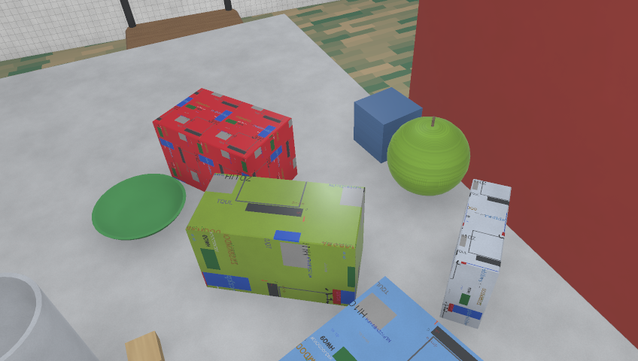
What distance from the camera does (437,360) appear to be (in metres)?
0.298

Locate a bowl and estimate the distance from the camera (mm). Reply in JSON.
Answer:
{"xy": [138, 207], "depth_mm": 454}

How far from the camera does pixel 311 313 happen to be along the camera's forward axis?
362 millimetres

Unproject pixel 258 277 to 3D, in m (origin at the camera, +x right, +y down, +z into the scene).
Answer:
(-0.048, 0.078, 0.360)

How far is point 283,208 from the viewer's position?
0.343m

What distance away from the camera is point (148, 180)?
1.539 ft

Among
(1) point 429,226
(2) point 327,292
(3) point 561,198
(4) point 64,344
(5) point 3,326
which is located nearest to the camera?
(4) point 64,344

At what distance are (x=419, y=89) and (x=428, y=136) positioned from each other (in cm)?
65.2

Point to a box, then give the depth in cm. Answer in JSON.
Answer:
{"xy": [225, 140], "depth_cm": 41.2}

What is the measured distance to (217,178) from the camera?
1.217 ft

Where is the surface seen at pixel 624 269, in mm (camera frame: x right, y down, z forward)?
(459, 134, 674)

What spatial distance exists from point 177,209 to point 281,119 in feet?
0.438

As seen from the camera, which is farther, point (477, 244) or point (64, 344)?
point (477, 244)

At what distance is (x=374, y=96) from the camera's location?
19.54 inches

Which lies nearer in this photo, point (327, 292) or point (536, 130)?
point (327, 292)

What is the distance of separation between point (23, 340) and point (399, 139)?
322 millimetres

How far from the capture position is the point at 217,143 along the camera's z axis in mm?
409

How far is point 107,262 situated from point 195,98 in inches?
7.16

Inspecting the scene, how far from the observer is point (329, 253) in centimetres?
32.1
